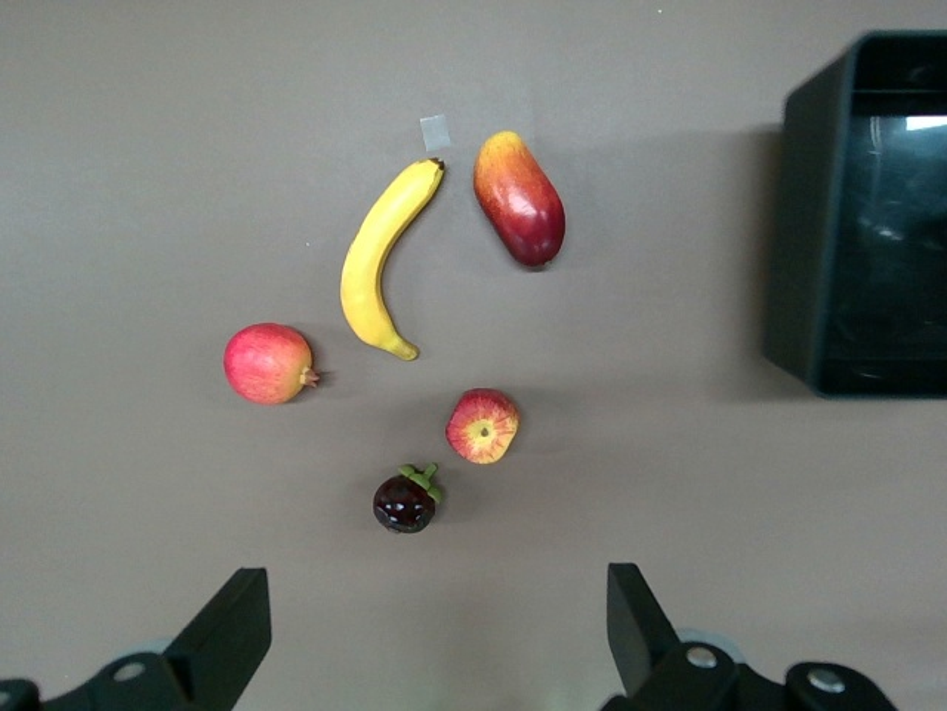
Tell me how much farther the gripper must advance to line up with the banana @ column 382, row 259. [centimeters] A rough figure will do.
39 cm
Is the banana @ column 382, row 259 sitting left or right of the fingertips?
Left
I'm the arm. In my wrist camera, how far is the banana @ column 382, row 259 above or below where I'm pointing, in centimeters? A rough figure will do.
12 cm up
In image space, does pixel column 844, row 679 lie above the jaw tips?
No
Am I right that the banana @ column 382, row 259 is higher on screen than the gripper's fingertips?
Yes
